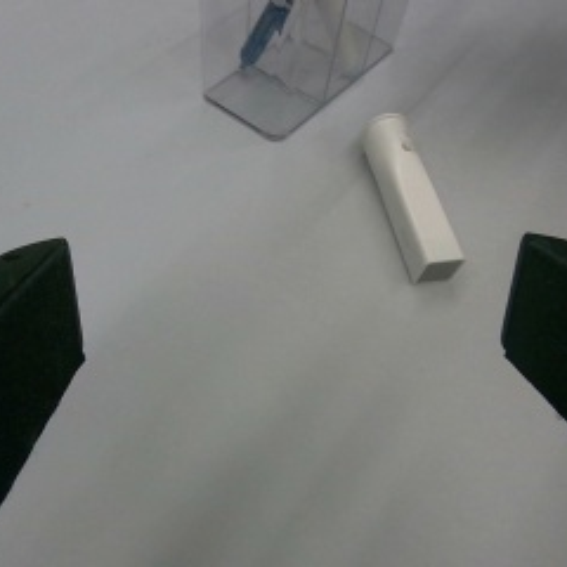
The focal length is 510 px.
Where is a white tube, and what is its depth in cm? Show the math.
Position in the image: (426, 239)
Opposite edges: (385, 207), (433, 188)
Apparent size = sqrt((433 - 385)^2 + (207 - 188)^2) = 52 px
True size ≈ 2.4 cm
Depth = focal length * true size / apparent size = 510 * 2.4 / 52 = 23.5 cm
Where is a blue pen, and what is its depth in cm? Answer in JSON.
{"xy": [258, 41], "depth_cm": 24.5}
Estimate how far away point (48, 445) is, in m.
0.19
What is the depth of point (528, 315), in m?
0.09
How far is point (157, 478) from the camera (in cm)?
18.9
